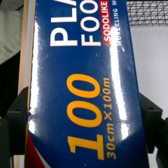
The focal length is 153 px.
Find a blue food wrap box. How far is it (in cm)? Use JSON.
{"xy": [82, 70], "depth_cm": 8.6}
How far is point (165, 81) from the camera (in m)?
0.275
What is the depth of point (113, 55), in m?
0.087
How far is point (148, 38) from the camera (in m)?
0.293
